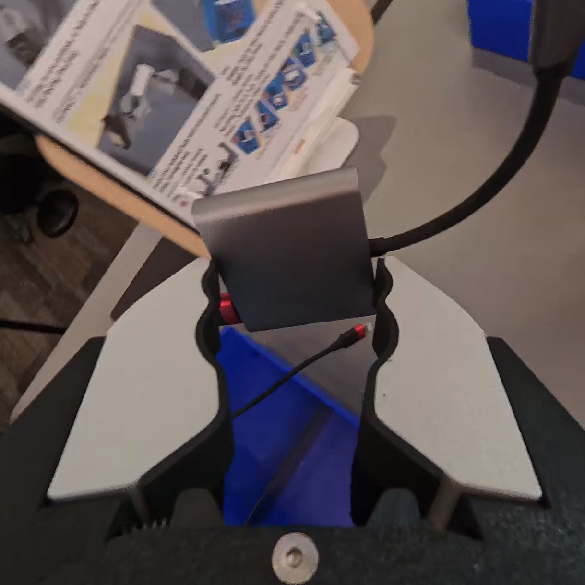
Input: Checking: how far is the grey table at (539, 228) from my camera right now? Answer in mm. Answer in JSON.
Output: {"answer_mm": 455}
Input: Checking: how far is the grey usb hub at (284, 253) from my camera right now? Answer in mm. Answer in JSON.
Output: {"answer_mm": 126}
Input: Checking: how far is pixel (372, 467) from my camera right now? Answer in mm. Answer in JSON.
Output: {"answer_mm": 74}
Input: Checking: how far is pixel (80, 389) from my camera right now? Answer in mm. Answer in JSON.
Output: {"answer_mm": 78}
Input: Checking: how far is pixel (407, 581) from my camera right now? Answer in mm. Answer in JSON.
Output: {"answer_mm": 47}
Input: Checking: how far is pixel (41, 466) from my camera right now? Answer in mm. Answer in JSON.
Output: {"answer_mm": 65}
